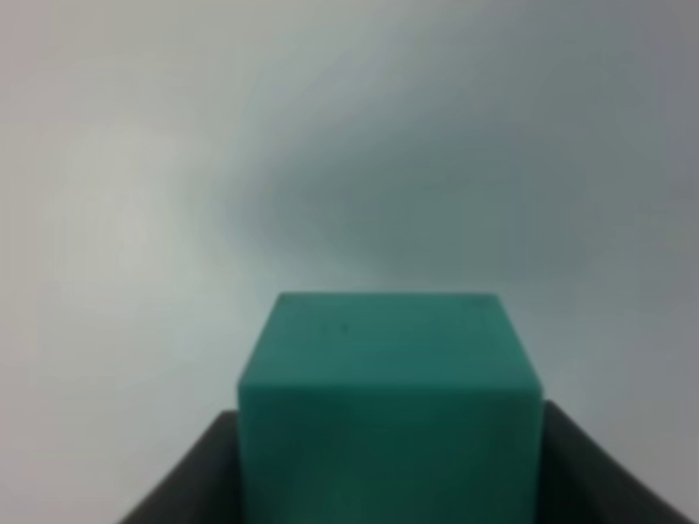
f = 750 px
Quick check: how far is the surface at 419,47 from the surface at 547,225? ~6.1 cm
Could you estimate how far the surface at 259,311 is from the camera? ~21.5 cm
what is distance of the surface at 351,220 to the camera ~21.0 cm
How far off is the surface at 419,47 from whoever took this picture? ~19.9 cm
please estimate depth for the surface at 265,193 ~20.6 cm
